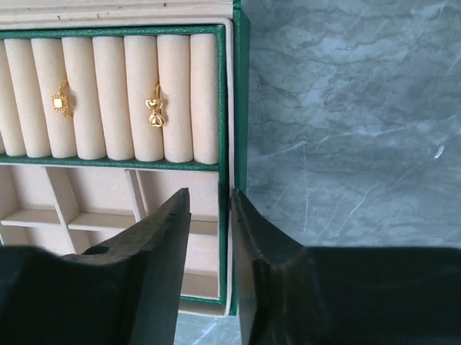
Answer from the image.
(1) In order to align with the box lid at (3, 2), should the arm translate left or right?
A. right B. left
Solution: B
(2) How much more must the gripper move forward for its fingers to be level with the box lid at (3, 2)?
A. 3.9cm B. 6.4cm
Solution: B
